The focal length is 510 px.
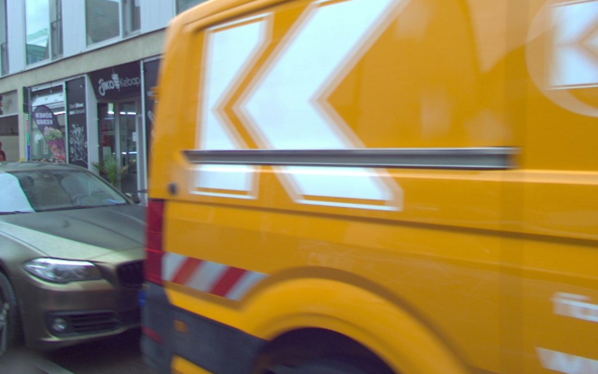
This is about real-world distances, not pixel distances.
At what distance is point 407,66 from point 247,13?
77 centimetres

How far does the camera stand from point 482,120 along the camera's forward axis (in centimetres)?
159

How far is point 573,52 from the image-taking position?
1.50 meters

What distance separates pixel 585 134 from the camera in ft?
4.83

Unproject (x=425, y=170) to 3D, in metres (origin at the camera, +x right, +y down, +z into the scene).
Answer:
(0.38, -0.05, 1.61)

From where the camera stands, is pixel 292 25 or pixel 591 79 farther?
pixel 292 25

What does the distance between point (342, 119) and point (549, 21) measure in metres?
0.67

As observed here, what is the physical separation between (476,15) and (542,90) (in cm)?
30

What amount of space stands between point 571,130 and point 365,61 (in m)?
0.64

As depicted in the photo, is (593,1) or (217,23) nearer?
(593,1)

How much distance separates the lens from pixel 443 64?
1.62m

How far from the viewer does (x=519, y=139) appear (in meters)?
1.56

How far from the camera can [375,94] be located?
1.71 m

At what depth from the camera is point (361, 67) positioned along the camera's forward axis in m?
1.91

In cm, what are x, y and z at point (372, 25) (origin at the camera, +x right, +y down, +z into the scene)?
(25, -54, 174)

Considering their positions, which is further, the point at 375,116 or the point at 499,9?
the point at 375,116

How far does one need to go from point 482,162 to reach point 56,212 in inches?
217

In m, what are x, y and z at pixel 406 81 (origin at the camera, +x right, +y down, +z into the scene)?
(0.37, -0.36, 1.81)

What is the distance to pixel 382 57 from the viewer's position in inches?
72.8

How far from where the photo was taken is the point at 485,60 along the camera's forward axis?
5.47 feet

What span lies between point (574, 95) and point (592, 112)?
0.06 metres

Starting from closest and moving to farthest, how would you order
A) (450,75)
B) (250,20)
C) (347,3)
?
(450,75), (347,3), (250,20)

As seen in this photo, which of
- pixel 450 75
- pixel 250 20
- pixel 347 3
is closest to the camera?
pixel 450 75
